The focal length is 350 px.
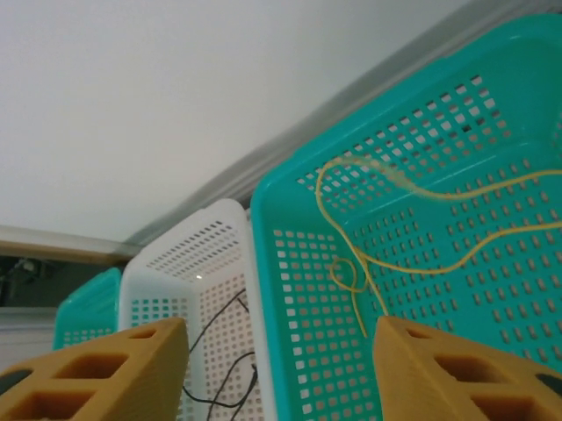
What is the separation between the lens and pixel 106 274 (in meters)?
0.53

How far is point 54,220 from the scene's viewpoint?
0.57 meters

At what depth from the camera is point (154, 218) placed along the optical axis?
2.051 feet

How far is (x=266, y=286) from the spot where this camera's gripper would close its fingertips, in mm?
208

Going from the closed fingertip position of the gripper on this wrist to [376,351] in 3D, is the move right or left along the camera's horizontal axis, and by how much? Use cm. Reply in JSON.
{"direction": "right", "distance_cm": 2.6}

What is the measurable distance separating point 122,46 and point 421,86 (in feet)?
0.81

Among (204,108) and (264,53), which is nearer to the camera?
(264,53)

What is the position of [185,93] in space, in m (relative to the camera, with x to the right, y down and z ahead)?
(-0.097, -0.120, 0.358)

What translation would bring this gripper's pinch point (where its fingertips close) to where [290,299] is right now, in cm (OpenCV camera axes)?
(0.9, 4.6, 20.9)

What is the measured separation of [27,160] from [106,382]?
461mm

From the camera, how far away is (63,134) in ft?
1.27

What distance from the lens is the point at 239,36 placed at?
1.005ft

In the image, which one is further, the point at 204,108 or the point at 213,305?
the point at 213,305

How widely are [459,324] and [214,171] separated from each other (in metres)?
0.36

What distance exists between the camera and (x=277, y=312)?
11.36 inches

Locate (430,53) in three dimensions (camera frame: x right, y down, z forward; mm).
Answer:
(157, -160, 355)

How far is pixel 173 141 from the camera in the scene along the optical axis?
0.43m

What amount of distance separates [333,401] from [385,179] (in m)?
0.20

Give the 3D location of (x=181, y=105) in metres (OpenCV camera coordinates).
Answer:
(-0.106, -0.111, 0.373)

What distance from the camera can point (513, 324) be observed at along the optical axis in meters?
0.26

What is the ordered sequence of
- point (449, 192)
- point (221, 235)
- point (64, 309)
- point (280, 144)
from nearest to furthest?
point (449, 192) → point (221, 235) → point (280, 144) → point (64, 309)

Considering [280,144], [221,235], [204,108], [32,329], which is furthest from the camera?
[32,329]

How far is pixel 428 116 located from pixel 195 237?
0.29 m

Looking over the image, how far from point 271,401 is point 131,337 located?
0.743 feet

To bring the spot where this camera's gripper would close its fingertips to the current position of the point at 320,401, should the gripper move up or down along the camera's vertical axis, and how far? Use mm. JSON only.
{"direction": "down", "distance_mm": 121}

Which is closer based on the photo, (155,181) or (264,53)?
(264,53)

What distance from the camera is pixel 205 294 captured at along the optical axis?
1.683 ft
